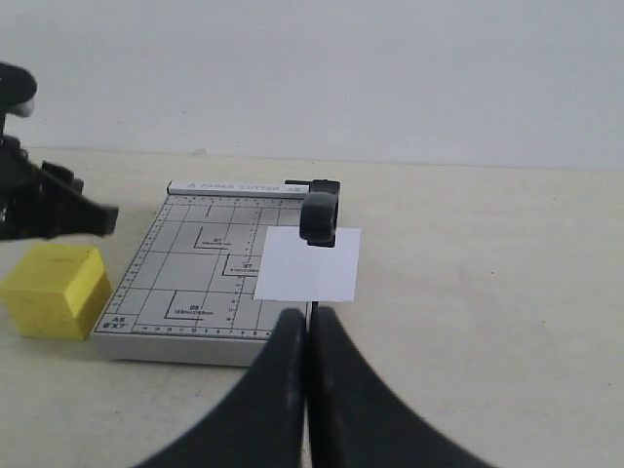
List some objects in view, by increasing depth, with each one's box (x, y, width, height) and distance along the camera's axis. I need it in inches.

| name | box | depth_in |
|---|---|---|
| yellow block | [0, 242, 112, 98] | 15.8 |
| gray paper cutter | [91, 181, 221, 186] | 16.8 |
| white paper sheet | [254, 226, 107, 76] | 17.8 |

